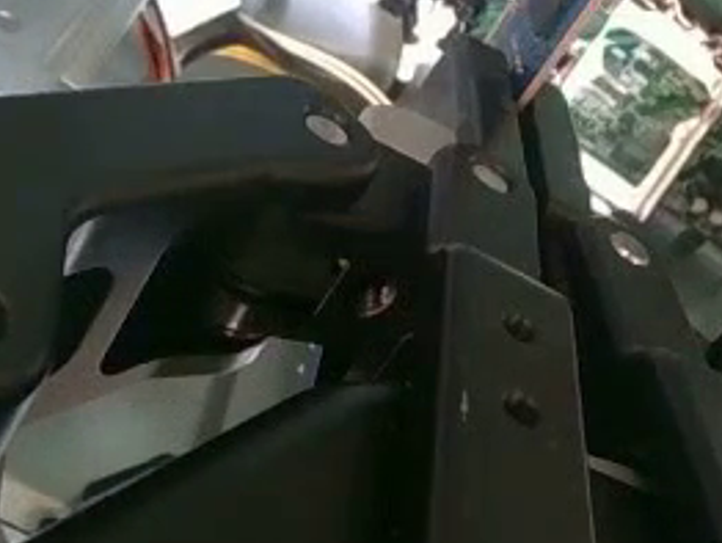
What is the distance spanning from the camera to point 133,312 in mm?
104

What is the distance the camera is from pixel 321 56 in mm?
335

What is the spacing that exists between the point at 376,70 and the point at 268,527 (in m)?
0.278

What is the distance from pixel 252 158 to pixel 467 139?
0.038 m

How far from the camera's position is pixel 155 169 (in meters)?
0.092

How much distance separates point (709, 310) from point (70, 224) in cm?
30.2

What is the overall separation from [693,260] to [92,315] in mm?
300

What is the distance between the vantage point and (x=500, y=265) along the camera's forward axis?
10.0cm

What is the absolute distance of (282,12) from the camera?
0.333 m

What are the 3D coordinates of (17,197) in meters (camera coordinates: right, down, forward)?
(-0.025, -0.006, 0.082)

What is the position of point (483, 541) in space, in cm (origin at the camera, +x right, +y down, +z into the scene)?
(0.8, 1.7, 7.0)

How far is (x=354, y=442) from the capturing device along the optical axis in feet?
0.274

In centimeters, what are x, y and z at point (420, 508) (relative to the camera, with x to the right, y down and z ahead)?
(0.4, 1.5, 7.2)

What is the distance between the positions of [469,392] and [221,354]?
3.4 centimetres

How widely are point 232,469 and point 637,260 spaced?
6.1cm

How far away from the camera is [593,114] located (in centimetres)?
33.3

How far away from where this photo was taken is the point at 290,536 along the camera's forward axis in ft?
0.243

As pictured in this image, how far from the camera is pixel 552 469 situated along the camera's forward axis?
78 millimetres
